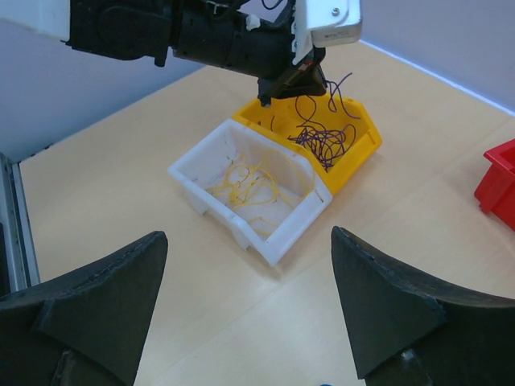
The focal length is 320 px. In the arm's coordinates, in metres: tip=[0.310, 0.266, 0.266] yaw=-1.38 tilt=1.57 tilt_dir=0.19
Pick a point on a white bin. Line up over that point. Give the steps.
White bin: pixel (201, 169)
Going straight down, the gripper lands at: (289, 359)
Offset right in the picture: about -0.104 m
Offset up in the picture: about 0.238 m
Picture right, in the arm's axes = (cos(yaw), sin(yaw)) = (cos(-1.38), sin(-1.38)) = (0.190, -0.982)
Picture up, in the arm's axes = (-sin(yaw), cos(yaw)) = (0.982, 0.190)
Move = offset right * picture right + offset up * picture up = -0.104 * (0.190, -0.982) + 0.238 * (0.982, 0.190) = (0.214, 0.147) m
Goal = tip + move = (0.310, 0.266) + (0.214, 0.147) = (0.524, 0.413) m
Length of the move = sqrt(0.214^2 + 0.147^2) = 0.260 m
Lined up already (within 0.02 m)? 0.260 >= 0.02, so no
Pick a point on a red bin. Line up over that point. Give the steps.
Red bin: pixel (494, 193)
Going straight down, the gripper lands at: (289, 359)
Offset right in the picture: about 0.251 m
Offset up in the picture: about 0.151 m
Picture right, in the arm's axes = (cos(yaw), sin(yaw)) = (cos(-1.38), sin(-1.38)) = (0.190, -0.982)
Picture up, in the arm's axes = (-sin(yaw), cos(yaw)) = (0.982, 0.190)
Move = offset right * picture right + offset up * picture up = 0.251 * (0.190, -0.982) + 0.151 * (0.982, 0.190) = (0.196, -0.218) m
Goal = tip + move = (0.310, 0.266) + (0.196, -0.218) = (0.506, 0.048) m
Length of the move = sqrt(0.196^2 + (-0.218)^2) = 0.293 m
Lined up already (within 0.02 m)? 0.293 >= 0.02, so no
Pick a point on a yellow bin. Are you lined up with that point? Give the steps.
Yellow bin: pixel (278, 122)
Going straight down, the gripper lands at: (289, 359)
Offset right in the picture: about 0.009 m (measured parallel to the ground, though from here the point appears left of the landing spot)
Offset up in the picture: about 0.346 m
Picture right, in the arm's axes = (cos(yaw), sin(yaw)) = (cos(-1.38), sin(-1.38)) = (0.190, -0.982)
Picture up, in the arm's axes = (-sin(yaw), cos(yaw)) = (0.982, 0.190)
Move = offset right * picture right + offset up * picture up = 0.009 * (0.190, -0.982) + 0.346 * (0.982, 0.190) = (0.341, 0.057) m
Goal = tip + move = (0.310, 0.266) + (0.341, 0.057) = (0.651, 0.323) m
Length of the move = sqrt(0.341^2 + 0.057^2) = 0.346 m
Lined up (within 0.02 m)? 0.346 >= 0.02, so no
